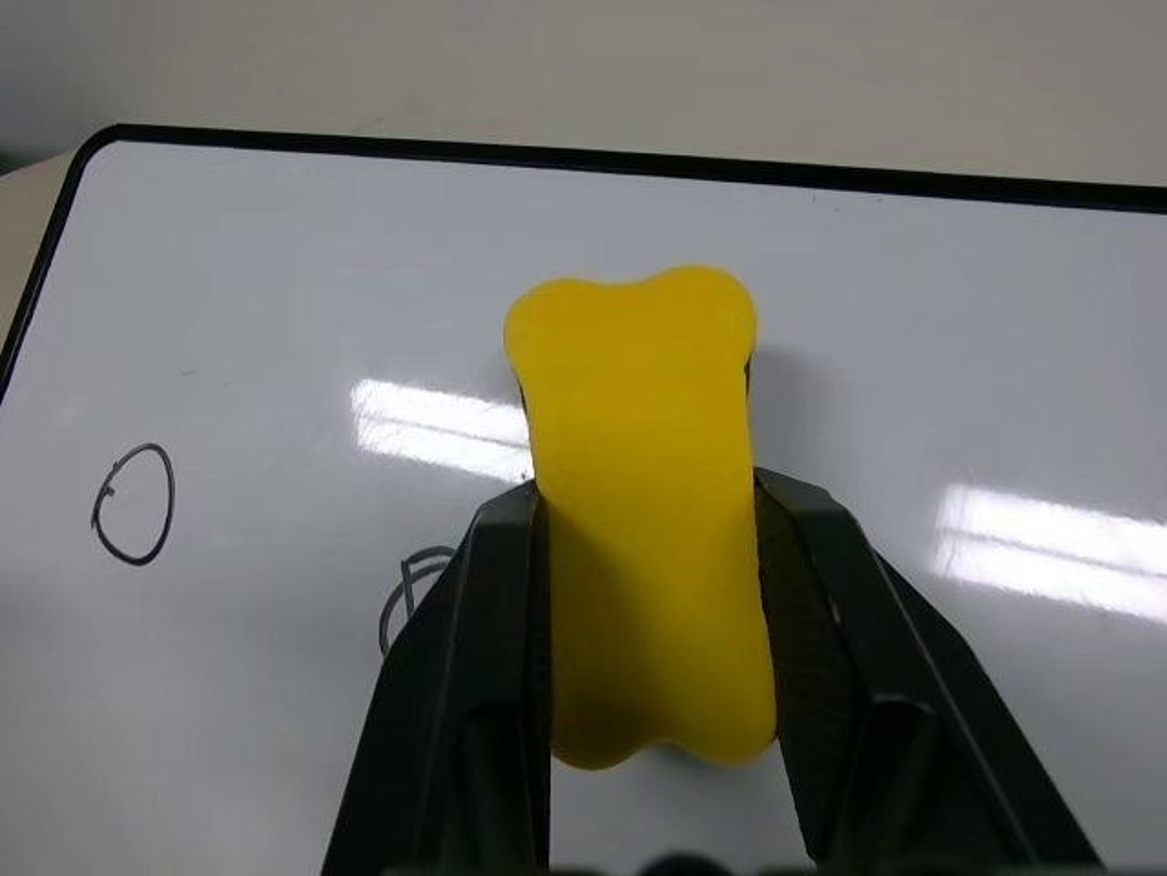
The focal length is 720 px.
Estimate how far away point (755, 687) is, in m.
0.09
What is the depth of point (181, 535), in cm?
14.8
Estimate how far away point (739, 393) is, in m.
0.10
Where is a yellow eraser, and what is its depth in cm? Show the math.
Pixel: (640, 548)
Edge pixels: (627, 284), (651, 743)
Apparent size = sqrt((651 - 627)**2 + (743 - 284)**2) = 460 px
True size ~ 6.1 cm
Distance = focal length * true size / apparent size = 720 * 6.1 / 460 = 9.5 cm
